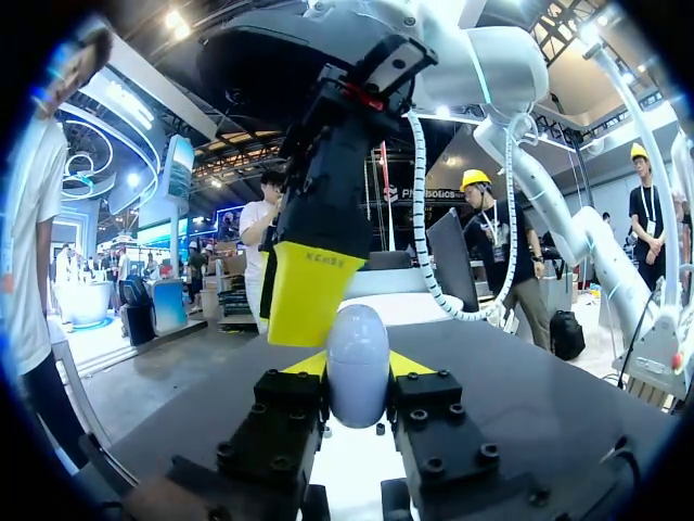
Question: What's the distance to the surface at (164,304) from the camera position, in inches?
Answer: 83.7 in

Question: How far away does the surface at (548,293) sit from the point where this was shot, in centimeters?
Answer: 135.6 cm

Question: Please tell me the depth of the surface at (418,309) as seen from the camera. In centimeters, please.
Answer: 92.3 cm

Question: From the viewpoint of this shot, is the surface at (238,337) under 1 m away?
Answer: nope

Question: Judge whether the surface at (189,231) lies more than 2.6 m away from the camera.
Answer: yep

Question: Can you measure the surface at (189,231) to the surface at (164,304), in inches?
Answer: 165.5 in

